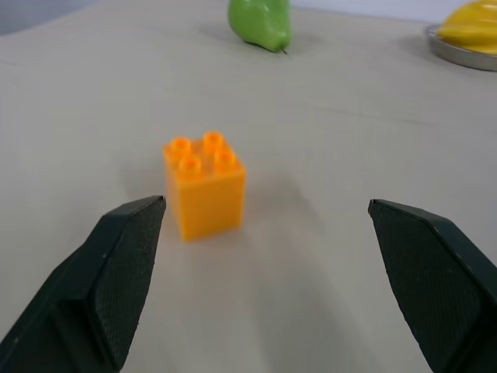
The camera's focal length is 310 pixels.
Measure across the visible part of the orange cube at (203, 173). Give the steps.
Actual span ≈ 5.0 cm
Opposite edges: (198, 140), (214, 233)
Span in pixels = √((214 − 198)² + (233 − 140)²) = 94 px
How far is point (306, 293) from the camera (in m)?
0.138
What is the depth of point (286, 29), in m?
0.364
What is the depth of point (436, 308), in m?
0.068
